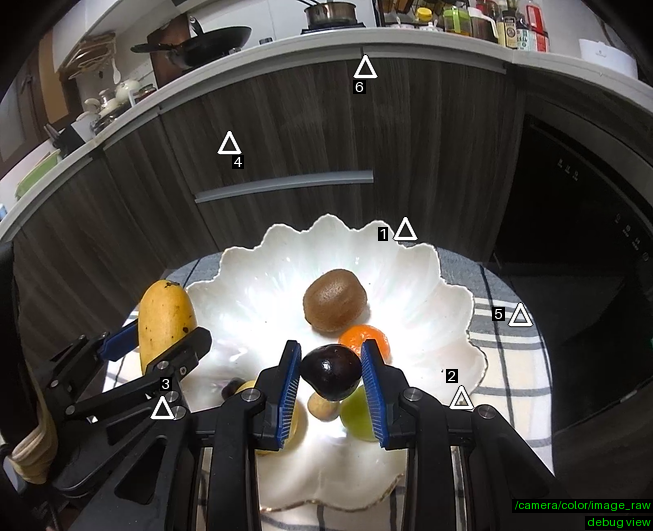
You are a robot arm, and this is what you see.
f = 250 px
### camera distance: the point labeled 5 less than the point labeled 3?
nope

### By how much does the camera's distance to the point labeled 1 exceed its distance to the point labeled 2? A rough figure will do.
61 cm

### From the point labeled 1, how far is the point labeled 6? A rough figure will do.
49 cm

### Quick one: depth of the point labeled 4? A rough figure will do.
59 cm

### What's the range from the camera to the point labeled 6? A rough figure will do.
41 cm

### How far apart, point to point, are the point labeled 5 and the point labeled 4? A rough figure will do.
76 cm

